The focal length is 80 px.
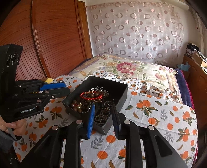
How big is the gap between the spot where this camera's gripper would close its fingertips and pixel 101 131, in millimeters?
51

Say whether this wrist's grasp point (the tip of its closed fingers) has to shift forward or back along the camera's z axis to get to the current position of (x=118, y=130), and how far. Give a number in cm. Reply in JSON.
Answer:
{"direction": "back", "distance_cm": 6.0}

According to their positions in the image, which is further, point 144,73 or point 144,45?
point 144,45

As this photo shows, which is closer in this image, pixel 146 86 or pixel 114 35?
pixel 146 86

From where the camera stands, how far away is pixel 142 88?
2.092 ft

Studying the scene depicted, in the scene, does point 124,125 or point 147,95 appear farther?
point 147,95

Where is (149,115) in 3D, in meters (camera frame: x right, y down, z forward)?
(0.125, 0.077, 0.178)

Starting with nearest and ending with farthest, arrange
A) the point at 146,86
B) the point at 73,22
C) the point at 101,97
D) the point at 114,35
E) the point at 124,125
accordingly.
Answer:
the point at 124,125 → the point at 101,97 → the point at 146,86 → the point at 73,22 → the point at 114,35

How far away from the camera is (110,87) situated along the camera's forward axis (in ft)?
0.762

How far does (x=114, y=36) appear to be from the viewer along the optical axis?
1644 mm

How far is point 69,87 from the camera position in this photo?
320 millimetres

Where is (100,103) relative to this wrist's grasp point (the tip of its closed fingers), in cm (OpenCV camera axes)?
(-0.7, 0.4, 6.8)

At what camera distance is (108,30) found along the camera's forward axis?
1601 millimetres

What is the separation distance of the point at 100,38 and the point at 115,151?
2.221 m

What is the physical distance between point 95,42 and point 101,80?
212.3 centimetres

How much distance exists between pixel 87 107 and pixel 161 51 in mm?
1955

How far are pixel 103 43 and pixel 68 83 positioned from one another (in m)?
1.920

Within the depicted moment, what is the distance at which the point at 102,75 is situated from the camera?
2.847 ft

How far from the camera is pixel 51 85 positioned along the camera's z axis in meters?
0.141

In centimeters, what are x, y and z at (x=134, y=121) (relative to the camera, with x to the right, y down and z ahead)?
(7.9, 8.6, 17.5)

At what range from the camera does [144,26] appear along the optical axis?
1.167 meters

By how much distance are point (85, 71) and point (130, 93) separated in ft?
2.455

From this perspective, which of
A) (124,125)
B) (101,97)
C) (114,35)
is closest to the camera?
(124,125)

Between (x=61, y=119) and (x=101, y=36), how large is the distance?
2.129 metres

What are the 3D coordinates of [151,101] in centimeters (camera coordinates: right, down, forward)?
(15.0, 4.5, 20.9)

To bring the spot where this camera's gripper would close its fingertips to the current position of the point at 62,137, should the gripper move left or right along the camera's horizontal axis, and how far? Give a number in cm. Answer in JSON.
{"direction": "left", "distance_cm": 4.0}

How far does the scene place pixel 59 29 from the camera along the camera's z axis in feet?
2.232
